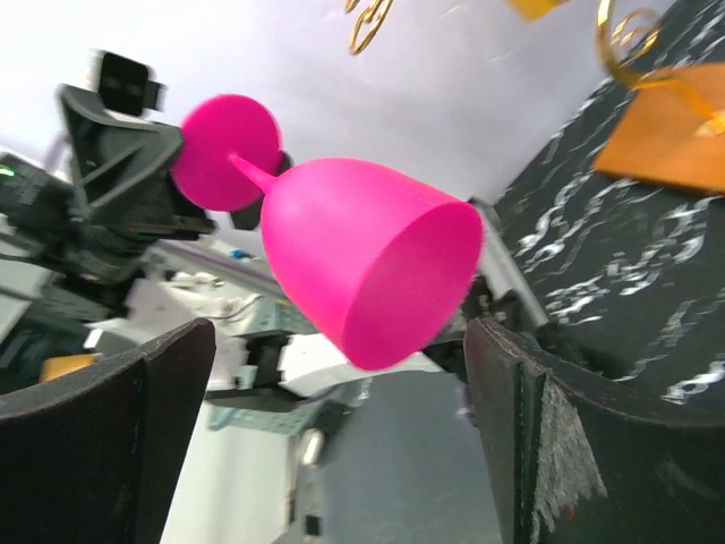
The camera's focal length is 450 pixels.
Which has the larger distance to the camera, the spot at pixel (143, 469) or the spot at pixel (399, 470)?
the spot at pixel (399, 470)
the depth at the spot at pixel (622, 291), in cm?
42.7cm
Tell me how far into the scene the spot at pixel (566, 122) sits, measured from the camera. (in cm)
59.7cm
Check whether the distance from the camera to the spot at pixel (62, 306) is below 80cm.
yep
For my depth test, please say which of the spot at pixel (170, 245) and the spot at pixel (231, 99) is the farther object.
the spot at pixel (170, 245)
